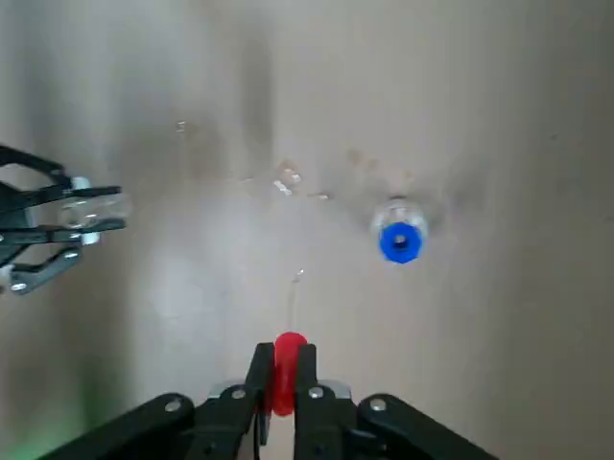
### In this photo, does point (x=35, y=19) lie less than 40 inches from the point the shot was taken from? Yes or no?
yes

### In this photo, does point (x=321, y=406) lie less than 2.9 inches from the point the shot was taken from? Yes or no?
no

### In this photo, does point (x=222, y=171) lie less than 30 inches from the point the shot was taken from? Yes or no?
yes

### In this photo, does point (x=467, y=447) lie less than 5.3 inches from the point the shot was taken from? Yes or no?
yes

